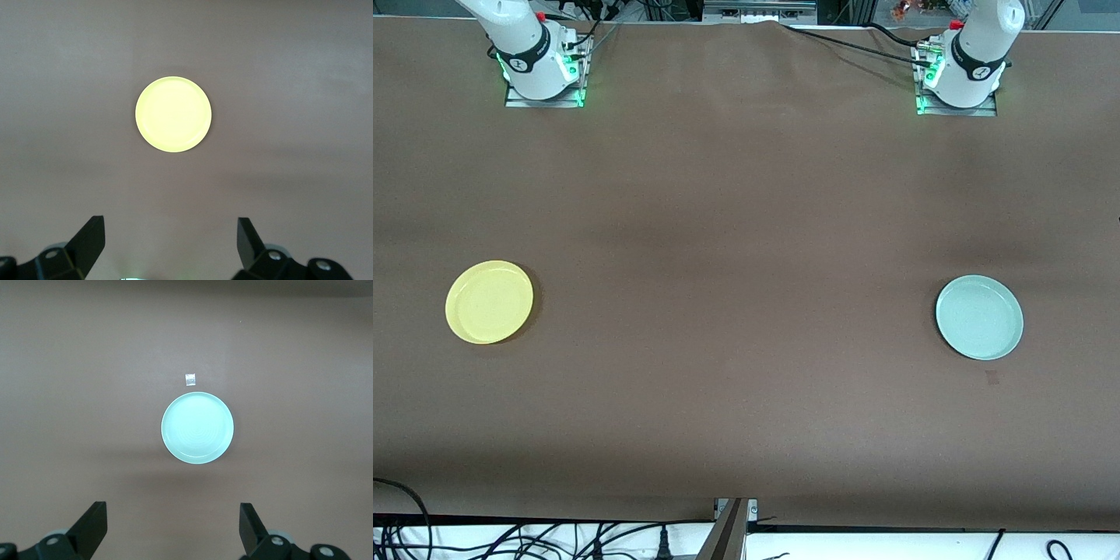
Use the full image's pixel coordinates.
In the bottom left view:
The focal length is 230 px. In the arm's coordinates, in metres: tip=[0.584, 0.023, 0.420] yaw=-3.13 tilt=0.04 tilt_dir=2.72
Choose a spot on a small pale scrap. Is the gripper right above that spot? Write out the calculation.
Small pale scrap: at (189, 379)
Where the gripper would land: (177, 429)
Error right in the picture ≈ 0.032 m
Error up in the picture ≈ 0.127 m
Picture right, in the arm's axes = (cos(yaw), sin(yaw)) = (cos(-3.13), sin(-3.13)) = (-1.000, -0.012)
Picture up, in the arm's axes = (-sin(yaw), cos(yaw)) = (0.012, -1.000)
Move = error right × picture right + error up × picture up = 0.032 × (-1.000, -0.012) + 0.127 × (0.012, -1.000) = (-0.030, -0.127) m
New position = tip + move = (0.584, 0.023) + (-0.030, -0.127) = (0.554, -0.104) m
Length of the move = √((-0.030)² + (-0.127)²) = 0.130 m
Lined up (within 0.02 m)? 0.130 ≥ 0.02, so no
